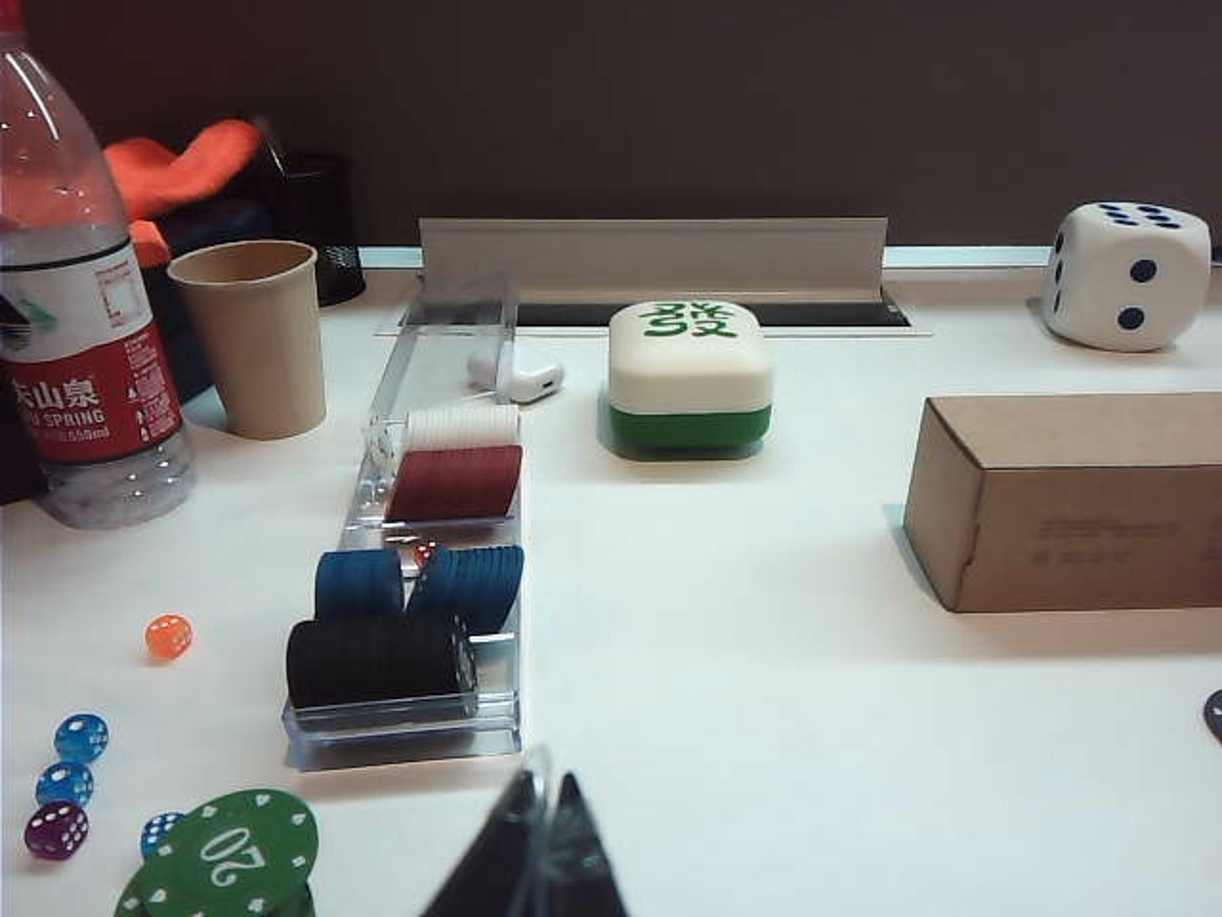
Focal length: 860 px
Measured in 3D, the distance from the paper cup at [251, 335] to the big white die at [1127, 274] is 52.7 centimetres.
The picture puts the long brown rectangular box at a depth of 32.8 centimetres.
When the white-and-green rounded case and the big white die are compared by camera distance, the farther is the big white die.
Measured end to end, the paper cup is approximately 10.9 centimetres.
